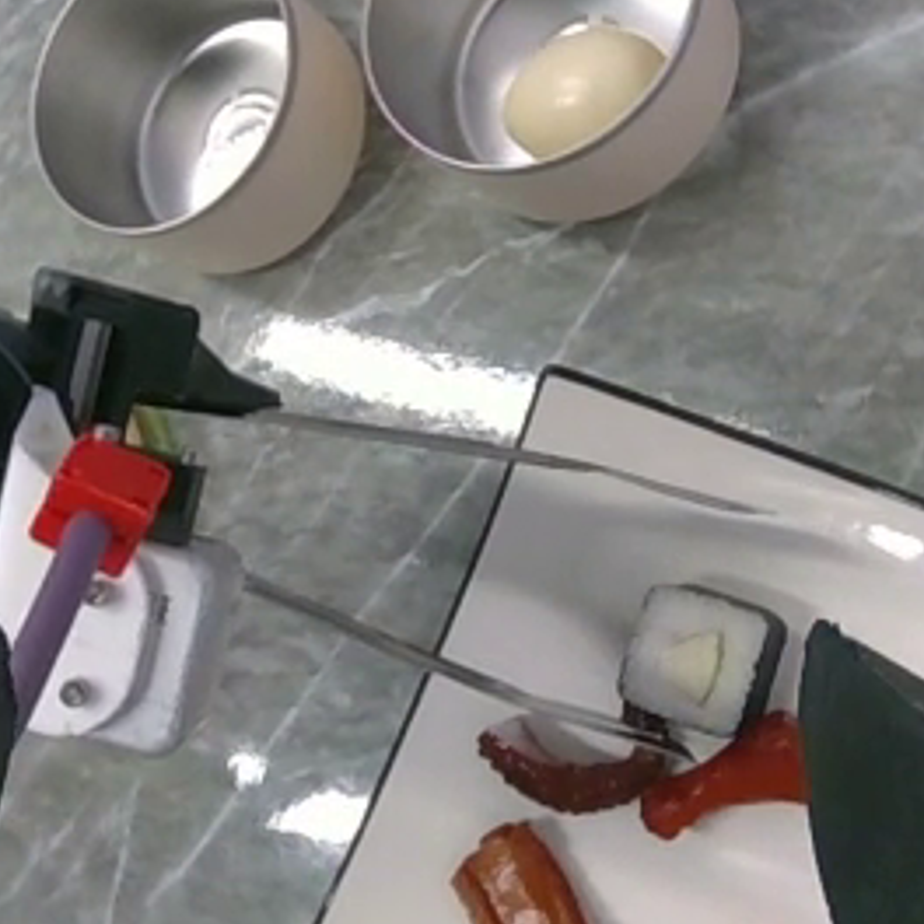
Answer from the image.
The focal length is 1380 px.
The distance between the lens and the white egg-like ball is 45.0 centimeters.
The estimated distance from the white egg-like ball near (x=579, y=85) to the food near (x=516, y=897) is 26.4 centimeters.
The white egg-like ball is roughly 5.1 centimeters across.
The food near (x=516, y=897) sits 44.0 centimeters from the camera.
